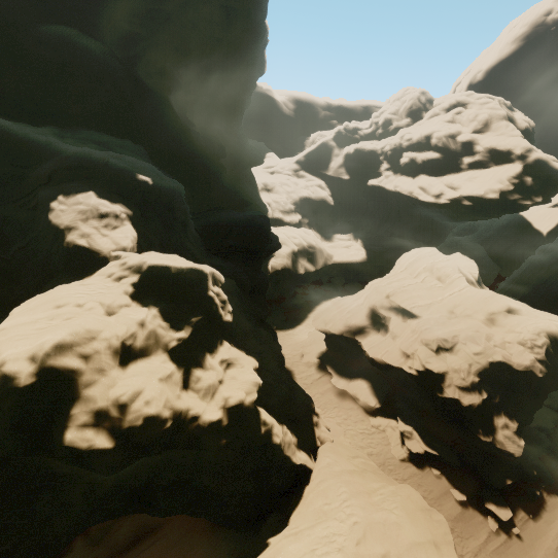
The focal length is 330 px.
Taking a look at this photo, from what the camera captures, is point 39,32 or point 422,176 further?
point 422,176

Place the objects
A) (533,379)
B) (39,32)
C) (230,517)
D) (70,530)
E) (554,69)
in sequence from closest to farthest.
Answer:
(70,530) → (230,517) → (533,379) → (39,32) → (554,69)

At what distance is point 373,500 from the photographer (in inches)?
440

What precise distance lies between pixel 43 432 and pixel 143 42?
96.2ft

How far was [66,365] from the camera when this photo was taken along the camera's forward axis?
811 cm

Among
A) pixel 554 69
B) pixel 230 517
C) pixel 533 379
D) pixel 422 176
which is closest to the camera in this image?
pixel 230 517

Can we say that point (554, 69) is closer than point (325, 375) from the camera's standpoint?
No

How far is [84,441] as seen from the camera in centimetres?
764

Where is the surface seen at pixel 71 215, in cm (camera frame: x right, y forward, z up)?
(-908, 1479, 272)

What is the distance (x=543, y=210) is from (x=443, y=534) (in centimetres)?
6396

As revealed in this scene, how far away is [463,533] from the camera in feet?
46.9

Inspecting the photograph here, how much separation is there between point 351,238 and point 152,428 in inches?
1635

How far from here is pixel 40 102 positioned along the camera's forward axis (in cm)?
2322

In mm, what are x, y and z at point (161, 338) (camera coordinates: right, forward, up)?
(-3836, 10705, -1961)

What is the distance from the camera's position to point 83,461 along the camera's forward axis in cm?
774

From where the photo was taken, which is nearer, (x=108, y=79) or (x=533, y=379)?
(x=533, y=379)

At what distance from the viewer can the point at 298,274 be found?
37.1 meters

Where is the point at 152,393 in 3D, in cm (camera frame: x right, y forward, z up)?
(-349, 901, -321)

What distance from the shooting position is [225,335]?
1342 centimetres

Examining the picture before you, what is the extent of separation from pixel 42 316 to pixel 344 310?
20399 mm

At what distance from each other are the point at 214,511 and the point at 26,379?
987cm

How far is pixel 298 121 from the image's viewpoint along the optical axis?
76.5 m

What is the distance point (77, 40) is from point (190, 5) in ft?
32.8
